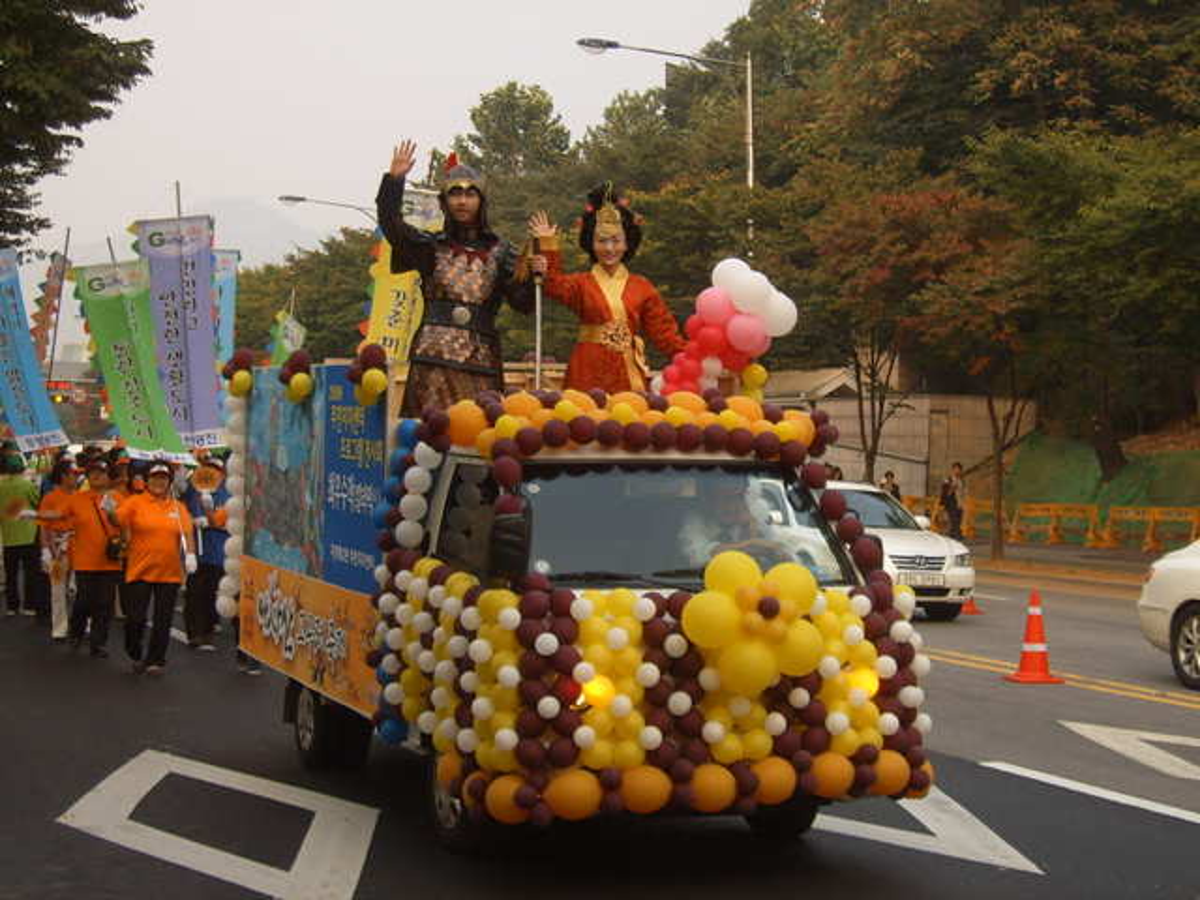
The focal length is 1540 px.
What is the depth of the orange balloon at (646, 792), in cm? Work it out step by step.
Opposite edges: (620, 789), (672, 789)
Physical size ≈ 19.7 cm
Size in pixels = 672 − 620 = 52 px
Distance from the camera = focal length × physical size / size in pixels = 1540 × 19.7 / 52 = 583.4 cm
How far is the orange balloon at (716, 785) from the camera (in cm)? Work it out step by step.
Opposite edges: (713, 764), (713, 813)
Physical size ≈ 19.0 cm
Size in pixels = 813 − 764 = 49 px
Distance from the camera = focal length × physical size / size in pixels = 1540 × 19.0 / 49 = 597.1 cm
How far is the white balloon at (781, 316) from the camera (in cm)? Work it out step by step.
Opposite edges: (789, 297), (769, 336)
Physical size ≈ 24.1 cm
Size in pixels = √((789 − 769)² + (336 − 297)²) = 44 px
Distance from the camera = focal length × physical size / size in pixels = 1540 × 24.1 / 44 = 843.5 cm
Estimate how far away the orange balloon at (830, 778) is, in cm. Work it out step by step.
Opposite edges: (832, 751), (832, 799)
Physical size ≈ 19.2 cm
Size in pixels = 799 − 751 = 48 px
Distance from the camera = focal length × physical size / size in pixels = 1540 × 19.2 / 48 = 616.0 cm
